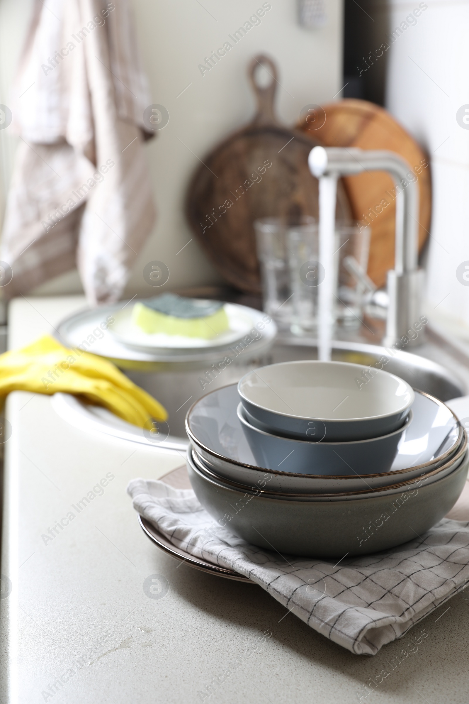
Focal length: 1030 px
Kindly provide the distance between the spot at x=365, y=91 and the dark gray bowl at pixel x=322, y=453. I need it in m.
1.05 meters
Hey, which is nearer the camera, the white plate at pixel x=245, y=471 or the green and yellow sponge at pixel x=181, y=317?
the white plate
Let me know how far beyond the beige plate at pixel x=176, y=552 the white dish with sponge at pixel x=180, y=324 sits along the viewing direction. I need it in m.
0.51 meters
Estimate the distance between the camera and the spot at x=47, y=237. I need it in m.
1.49 meters
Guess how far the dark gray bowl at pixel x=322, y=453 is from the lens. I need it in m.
0.76 meters
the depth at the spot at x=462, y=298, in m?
1.34 meters
